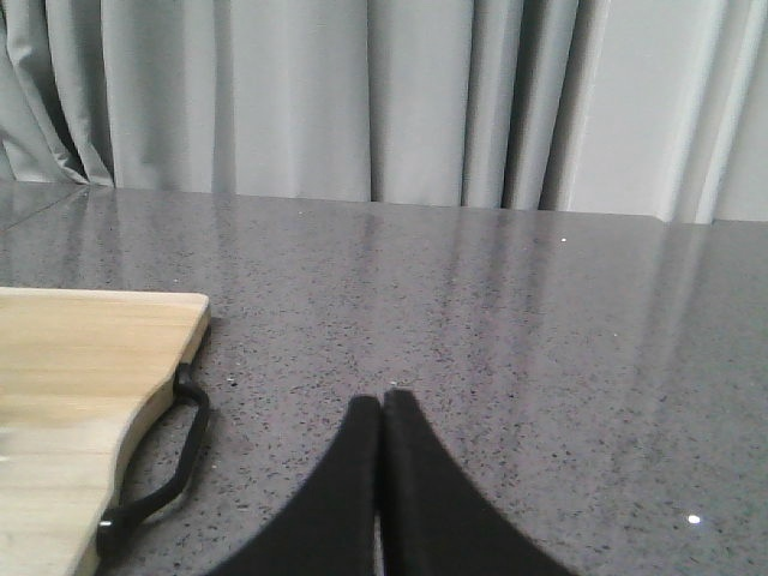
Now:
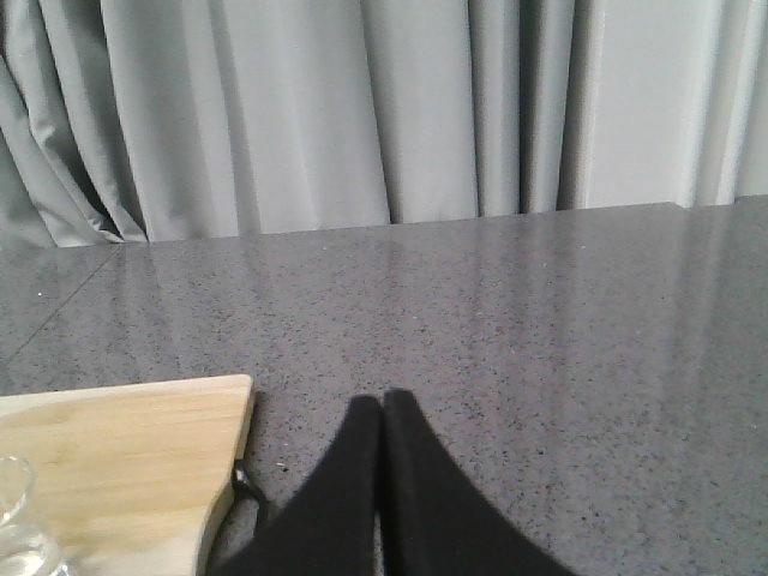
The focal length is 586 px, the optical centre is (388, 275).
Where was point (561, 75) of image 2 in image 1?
[557, 73]
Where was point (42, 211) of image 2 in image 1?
[6, 140]
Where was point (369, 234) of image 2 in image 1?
[347, 207]
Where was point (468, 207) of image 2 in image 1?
[451, 195]
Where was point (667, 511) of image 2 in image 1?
[642, 458]
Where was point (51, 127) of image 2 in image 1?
[28, 47]
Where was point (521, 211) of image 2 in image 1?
[503, 206]
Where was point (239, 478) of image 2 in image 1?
[181, 381]
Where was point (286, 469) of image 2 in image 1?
[235, 384]
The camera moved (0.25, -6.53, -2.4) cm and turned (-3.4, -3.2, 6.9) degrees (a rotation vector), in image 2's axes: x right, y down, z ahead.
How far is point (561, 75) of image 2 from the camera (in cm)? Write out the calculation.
Match in image 1: (557, 73)
Lens distortion: small
Corrected for the turn = (557, 73) rotated by (3.4, 3.2, -6.9) degrees = (569, 8)
Disparity in y = 8 - 75 = -67 px
Pixels from centre = 8 - 275 = -267 px
Depth = (focal length × move down - pixels from centre × move ahead) / disparity = (586 × (-6.53) - (-267) × (-2.4)) / (-67) = (-3826.58 - 640.8) / (-67) = -4467.38 / (-67) = 66.7 cm
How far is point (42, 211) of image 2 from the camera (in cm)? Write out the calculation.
Match in image 1: (6, 140)
Lens distortion: small
Corrected for the turn = (6, 140) rotated by (3.4, 3.2, -6.9) degrees = (31, 153)
Disparity in y = 153 - 211 = -58 px
Pixels from centre = 153 - 275 = -122 px
Depth = (focal length × move down - pixels from centre × move ahead) / disparity = (586 × (-6.53) - (-122) × (-2.4)) / (-58) = (-3826.58 - 292.8) / (-58) = -4119.38 / (-58) = 71.0 cm
